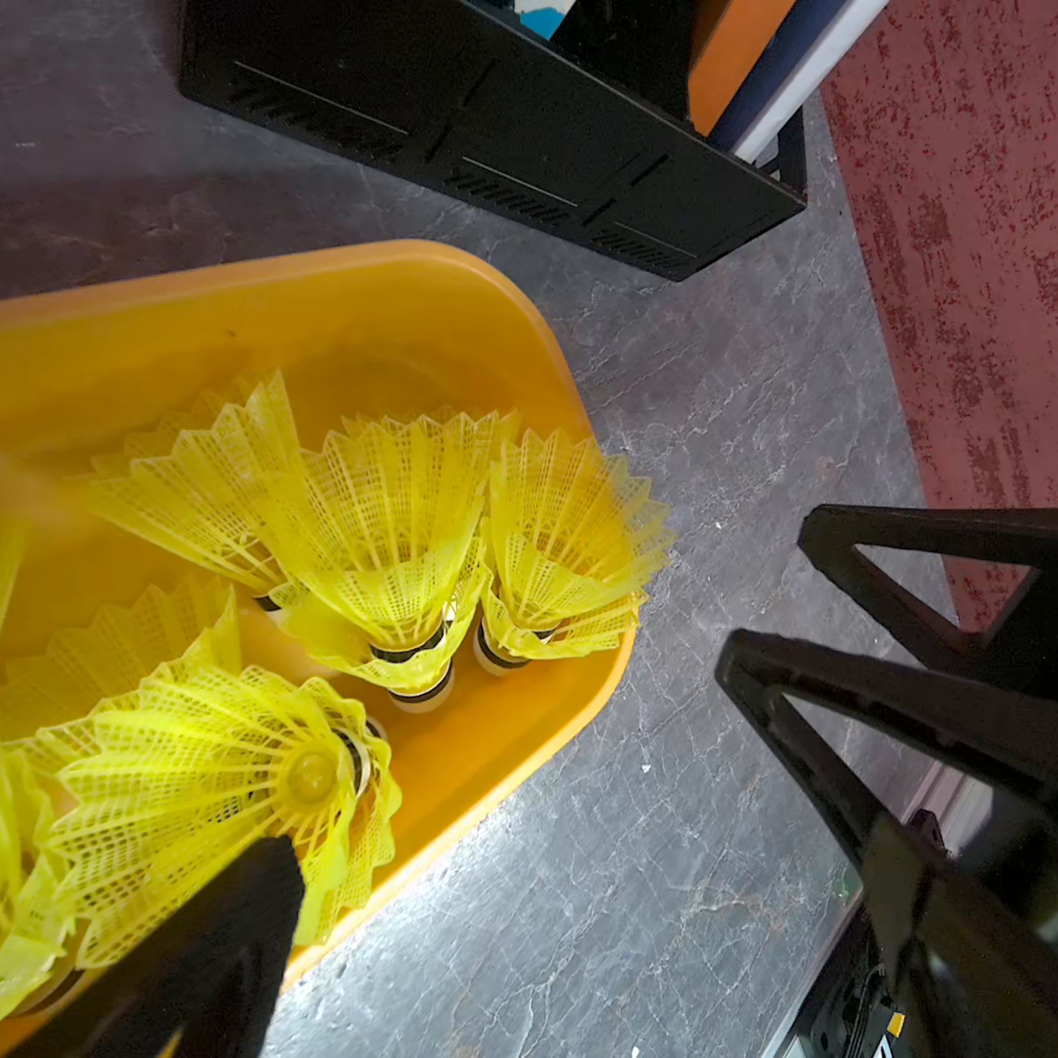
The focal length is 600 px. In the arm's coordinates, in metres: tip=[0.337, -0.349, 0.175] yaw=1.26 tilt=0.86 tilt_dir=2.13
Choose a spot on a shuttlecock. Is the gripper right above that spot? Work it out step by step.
Shuttlecock: pixel (577, 538)
Where the gripper would land: (379, 753)
Error right in the picture ≈ 0.071 m
Error up in the picture ≈ 0.065 m
Picture right, in the arm's axes = (cos(yaw), sin(yaw)) = (cos(1.26), sin(1.26)) = (0.306, 0.952)
Picture up, in the arm's axes = (-sin(yaw), cos(yaw)) = (-0.952, 0.306)
Move = error right × picture right + error up × picture up = 0.071 × (0.306, 0.952) + 0.065 × (-0.952, 0.306) = (-0.040, 0.087) m
New position = tip + move = (0.337, -0.349) + (-0.040, 0.087) = (0.297, -0.262) m
Distance to move = √((-0.040)² + 0.087²) = 0.096 m
Lined up (within 0.02 m)? 0.096 ≥ 0.02, so no
